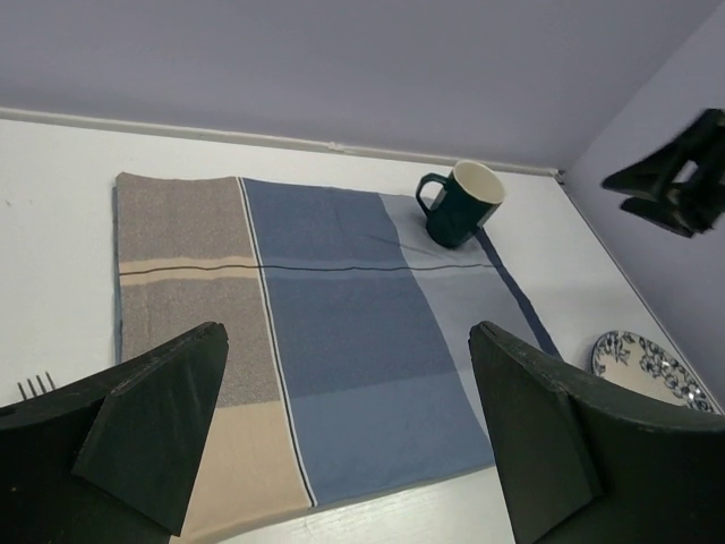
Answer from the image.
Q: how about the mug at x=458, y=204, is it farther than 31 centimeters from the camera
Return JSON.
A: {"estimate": true}
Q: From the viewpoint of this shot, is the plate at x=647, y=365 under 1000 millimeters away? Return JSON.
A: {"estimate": true}
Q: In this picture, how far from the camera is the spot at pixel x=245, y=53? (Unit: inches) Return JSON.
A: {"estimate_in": 22.5}
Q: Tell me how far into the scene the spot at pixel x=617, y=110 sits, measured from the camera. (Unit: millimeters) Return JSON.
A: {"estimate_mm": 863}
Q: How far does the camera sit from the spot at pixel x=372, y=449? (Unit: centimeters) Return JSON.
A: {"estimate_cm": 43.5}
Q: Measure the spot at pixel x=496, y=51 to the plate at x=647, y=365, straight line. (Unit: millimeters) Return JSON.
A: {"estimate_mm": 531}
